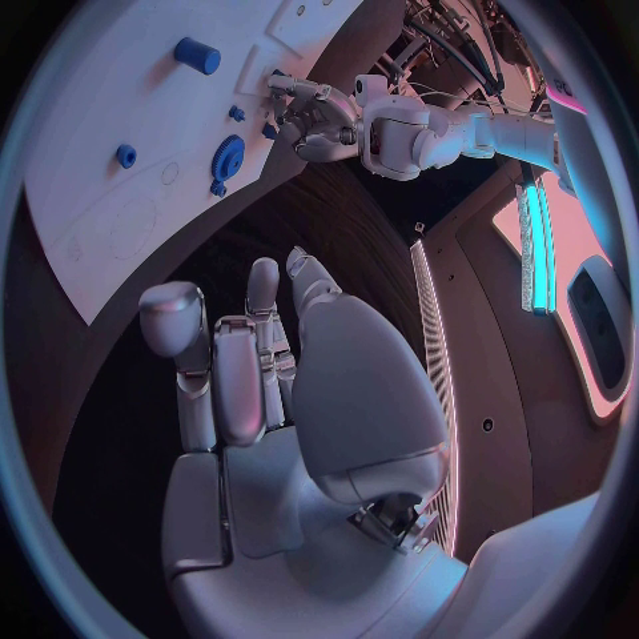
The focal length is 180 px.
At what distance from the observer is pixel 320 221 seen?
4.007 feet

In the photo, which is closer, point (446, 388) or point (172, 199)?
point (172, 199)

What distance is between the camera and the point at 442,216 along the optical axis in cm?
224.4

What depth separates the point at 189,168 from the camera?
0.16 metres

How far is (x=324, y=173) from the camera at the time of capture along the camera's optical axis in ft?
5.28

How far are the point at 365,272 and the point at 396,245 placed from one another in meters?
1.11

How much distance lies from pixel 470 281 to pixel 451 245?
2.111 ft

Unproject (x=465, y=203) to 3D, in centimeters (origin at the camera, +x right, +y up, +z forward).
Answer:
(226.7, 140.6, 191.8)

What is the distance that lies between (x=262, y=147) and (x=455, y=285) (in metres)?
2.10

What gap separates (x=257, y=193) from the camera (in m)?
0.43

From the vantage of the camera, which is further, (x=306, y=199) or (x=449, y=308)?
(x=449, y=308)

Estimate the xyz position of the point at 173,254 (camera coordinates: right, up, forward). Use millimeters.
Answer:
(-241, 88, 243)

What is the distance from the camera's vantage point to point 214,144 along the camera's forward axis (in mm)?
167

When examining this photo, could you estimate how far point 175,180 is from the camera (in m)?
0.14

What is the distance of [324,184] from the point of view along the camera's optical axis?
1506mm

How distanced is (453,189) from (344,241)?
7.383 feet

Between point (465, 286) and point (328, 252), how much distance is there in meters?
1.52

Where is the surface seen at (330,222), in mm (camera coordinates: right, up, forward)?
(123, 597, 1309)

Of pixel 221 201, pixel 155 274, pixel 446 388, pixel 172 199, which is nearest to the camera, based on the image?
pixel 172 199

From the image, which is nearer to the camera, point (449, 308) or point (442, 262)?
point (449, 308)

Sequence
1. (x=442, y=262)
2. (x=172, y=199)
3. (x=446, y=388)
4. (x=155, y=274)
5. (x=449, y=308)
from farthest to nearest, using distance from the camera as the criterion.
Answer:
(x=442, y=262)
(x=449, y=308)
(x=446, y=388)
(x=155, y=274)
(x=172, y=199)

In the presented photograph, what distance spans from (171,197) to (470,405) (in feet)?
5.62

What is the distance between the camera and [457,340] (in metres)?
1.33
